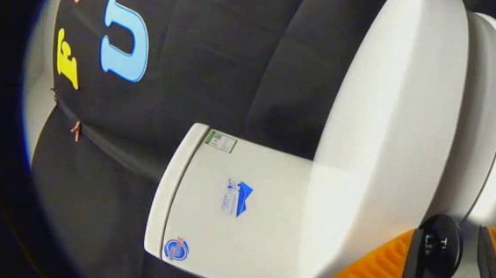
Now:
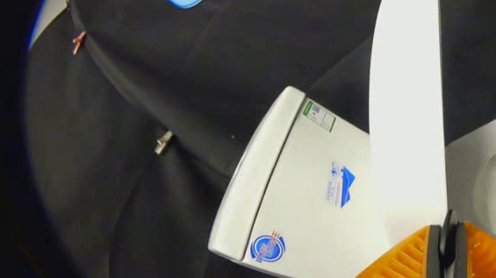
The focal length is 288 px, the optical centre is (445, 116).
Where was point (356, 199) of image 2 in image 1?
[252, 208]
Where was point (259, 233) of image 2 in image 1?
[168, 239]
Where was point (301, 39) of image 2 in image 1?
[222, 79]
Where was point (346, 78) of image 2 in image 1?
[269, 103]
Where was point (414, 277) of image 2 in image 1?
on the gripper
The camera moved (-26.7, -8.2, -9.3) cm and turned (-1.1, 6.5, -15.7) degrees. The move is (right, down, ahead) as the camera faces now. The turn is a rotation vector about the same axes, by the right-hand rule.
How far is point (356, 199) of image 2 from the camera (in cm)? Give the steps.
Same point in image 1: (252, 208)
Lens distortion: too large to triangulate
Depth ≈ 45.6 cm
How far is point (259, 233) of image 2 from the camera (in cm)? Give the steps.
Same point in image 1: (168, 239)
Lens distortion: too large to triangulate
Depth ≈ 28.0 cm
